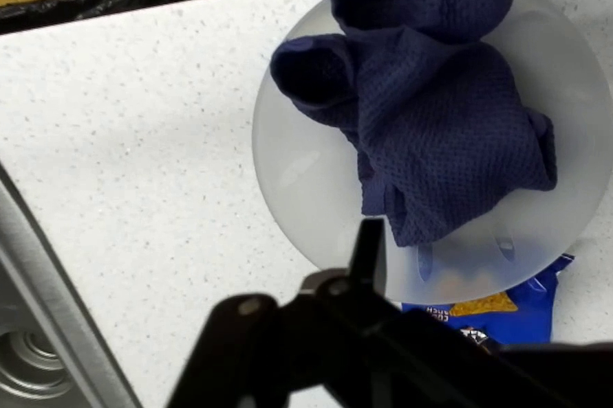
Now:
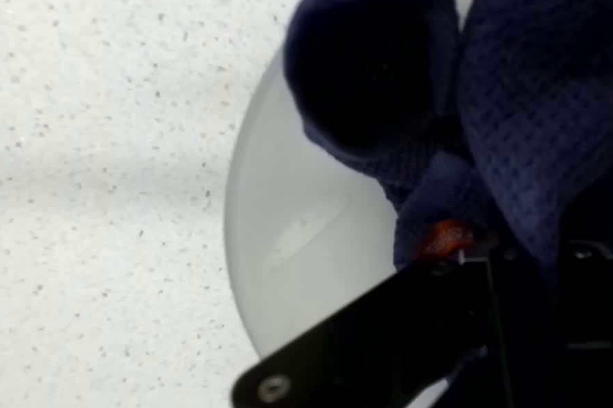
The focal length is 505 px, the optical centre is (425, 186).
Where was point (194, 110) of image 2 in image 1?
[224, 116]
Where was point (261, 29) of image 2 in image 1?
[254, 62]
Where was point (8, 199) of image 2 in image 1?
[121, 189]
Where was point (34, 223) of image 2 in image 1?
[138, 202]
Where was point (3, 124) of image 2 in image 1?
[114, 143]
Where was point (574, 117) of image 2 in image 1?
[402, 82]
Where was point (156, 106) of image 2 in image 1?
[201, 117]
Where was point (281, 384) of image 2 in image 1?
on the gripper
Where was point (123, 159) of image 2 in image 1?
[186, 152]
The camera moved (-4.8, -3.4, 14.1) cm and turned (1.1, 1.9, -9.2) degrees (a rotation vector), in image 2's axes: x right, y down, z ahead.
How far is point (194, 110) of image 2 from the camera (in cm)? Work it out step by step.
In image 1: (224, 116)
Lens distortion: small
Without the rotation = (224, 116) rotated by (-1.1, -1.9, 9.2) degrees = (218, 92)
Parallax in x = 218 - 194 = 24 px
Pixels from centre = 218 - 425 = -207 px
Depth = (focal length * move right - pixels from centre * move ahead) / parallax = (505 * (-4.8) - (-207) * 14.1) / 24 = (-2424 - (-2918.7)) / 24 = 494.7 / 24 = 20.6 cm
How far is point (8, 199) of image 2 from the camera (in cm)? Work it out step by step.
In image 1: (121, 189)
Lens distortion: small
Without the rotation = (121, 189) rotated by (-1.1, -1.9, 9.2) degrees = (101, 148)
Parallax in x = 101 - 8 = 93 px
Pixels from centre = 101 - 425 = -324 px
Depth = (focal length * move right - pixels from centre * move ahead) / parallax = (505 * (-4.8) - (-324) * 14.1) / 93 = (-2424 - (-4568.4)) / 93 = 2144.4 / 93 = 23.1 cm
